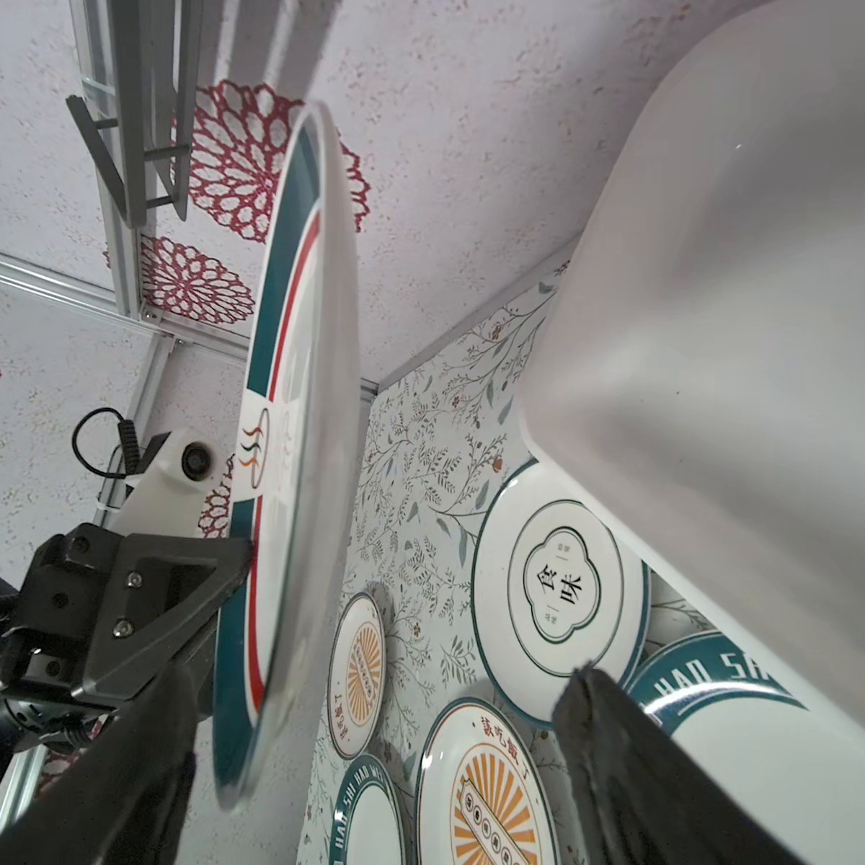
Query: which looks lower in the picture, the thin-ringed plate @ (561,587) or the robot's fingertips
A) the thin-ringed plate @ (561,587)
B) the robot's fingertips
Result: B
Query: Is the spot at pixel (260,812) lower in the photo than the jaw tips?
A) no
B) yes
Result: B
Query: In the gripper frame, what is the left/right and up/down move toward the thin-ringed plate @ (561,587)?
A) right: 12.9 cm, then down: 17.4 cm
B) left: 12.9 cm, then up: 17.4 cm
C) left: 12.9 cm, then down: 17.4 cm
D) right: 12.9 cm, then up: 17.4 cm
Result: A
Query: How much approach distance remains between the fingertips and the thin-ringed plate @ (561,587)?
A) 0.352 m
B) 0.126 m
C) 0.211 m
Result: C
